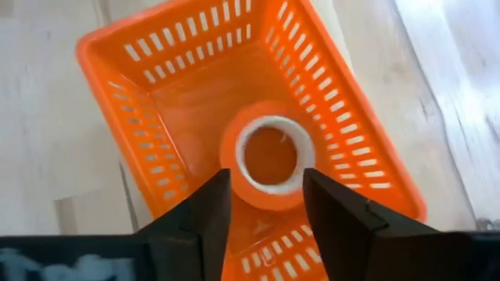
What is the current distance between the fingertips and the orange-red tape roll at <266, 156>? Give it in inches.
Approx. 2.3 inches.
